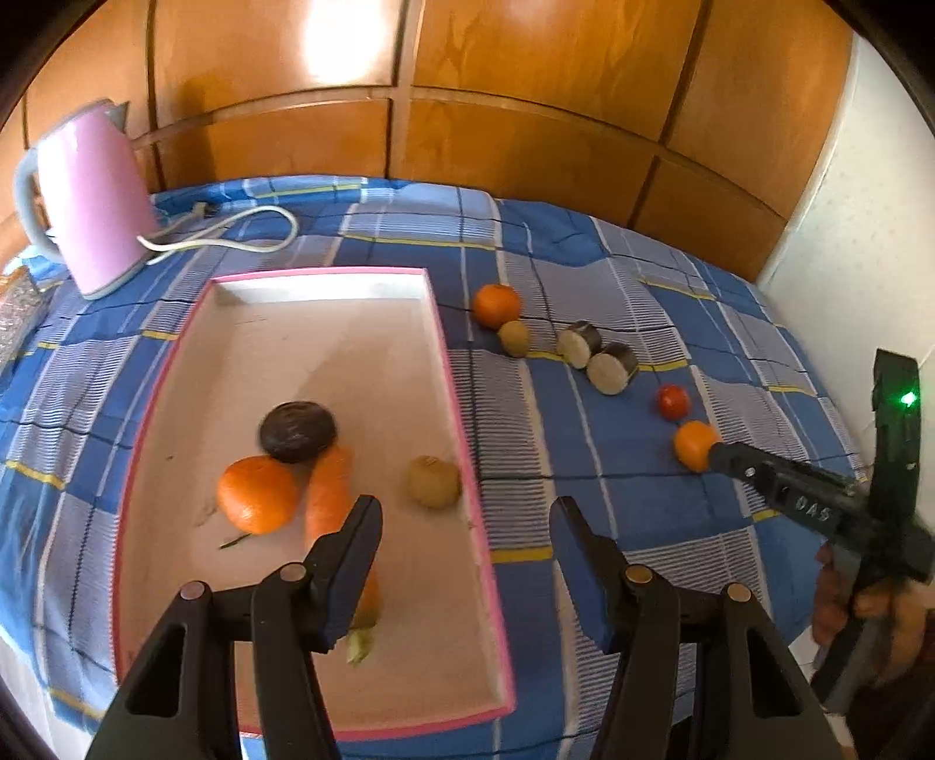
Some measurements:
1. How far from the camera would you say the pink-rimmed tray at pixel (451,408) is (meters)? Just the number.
0.19
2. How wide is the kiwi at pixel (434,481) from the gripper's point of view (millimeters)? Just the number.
29
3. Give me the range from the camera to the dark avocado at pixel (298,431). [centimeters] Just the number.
17
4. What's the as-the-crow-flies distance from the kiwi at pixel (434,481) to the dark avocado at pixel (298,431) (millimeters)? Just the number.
73
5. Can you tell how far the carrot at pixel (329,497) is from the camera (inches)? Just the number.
6
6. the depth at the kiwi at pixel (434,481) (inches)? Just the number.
7
